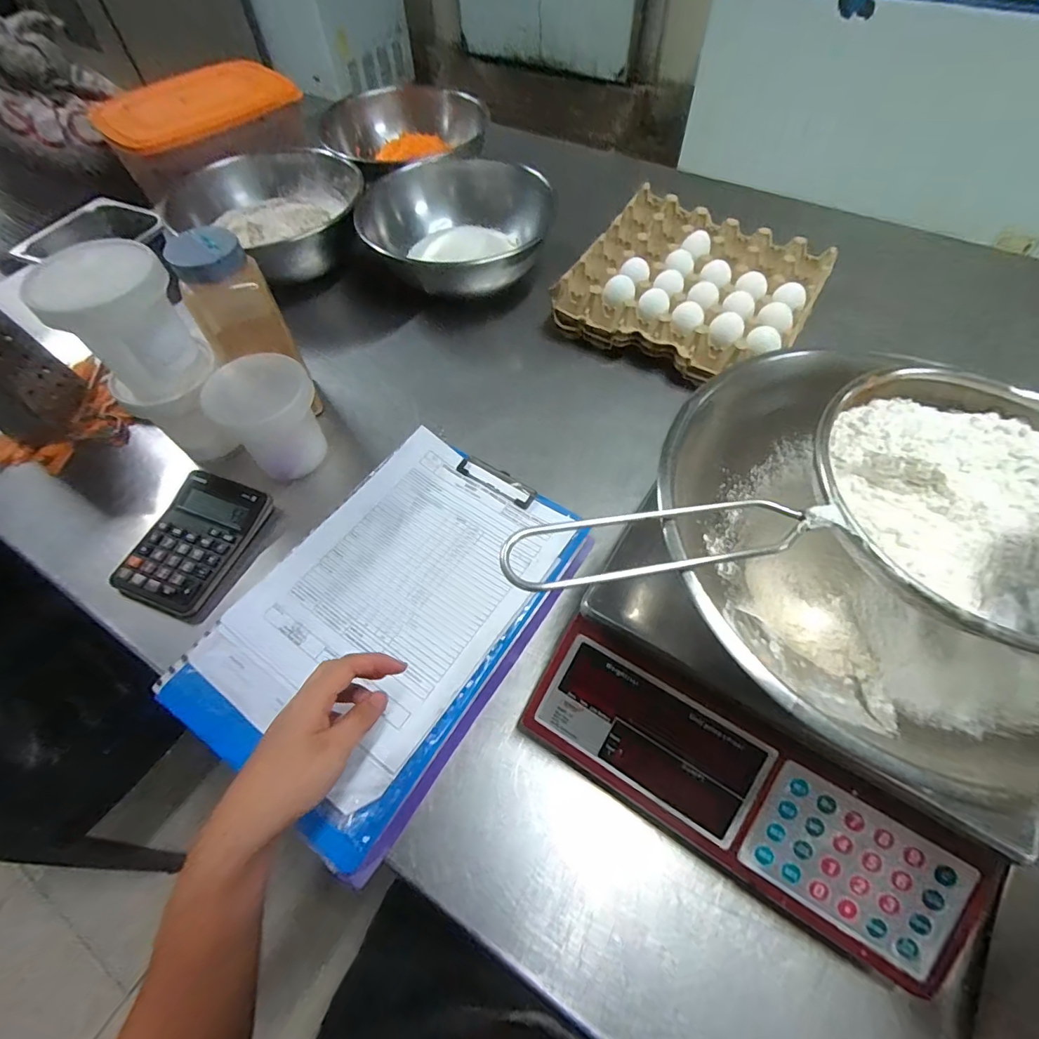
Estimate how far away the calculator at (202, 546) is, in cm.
51.2
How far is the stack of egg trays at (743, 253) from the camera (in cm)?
67.3
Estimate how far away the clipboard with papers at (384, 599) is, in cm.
45.9
